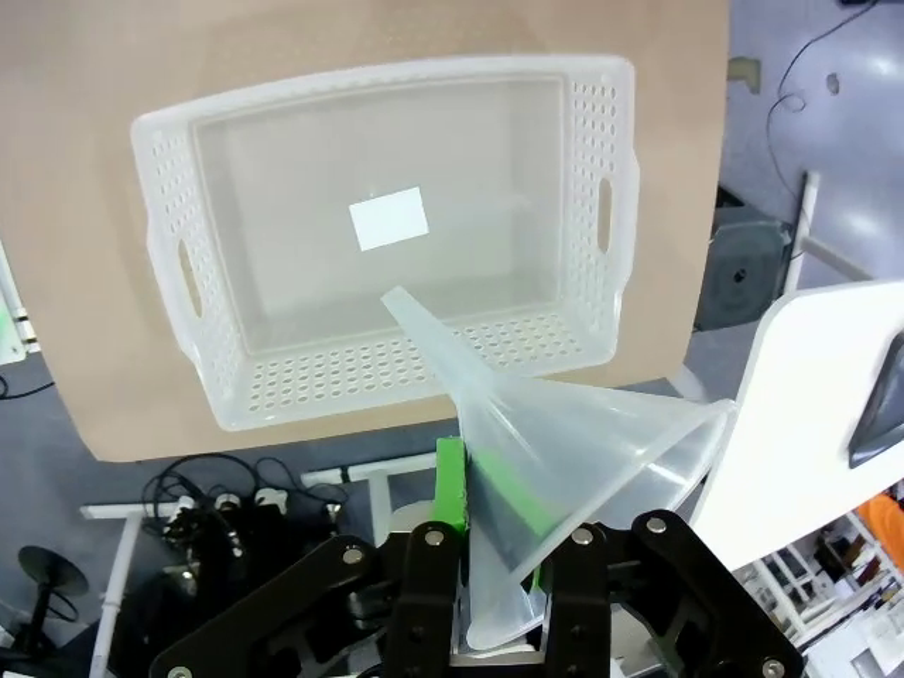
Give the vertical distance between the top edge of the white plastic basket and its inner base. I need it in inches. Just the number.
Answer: 2.9
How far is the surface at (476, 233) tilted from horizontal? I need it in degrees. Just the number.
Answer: 1
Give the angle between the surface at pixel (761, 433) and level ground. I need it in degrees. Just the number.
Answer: 2
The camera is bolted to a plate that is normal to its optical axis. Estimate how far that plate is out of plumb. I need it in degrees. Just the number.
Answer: 58
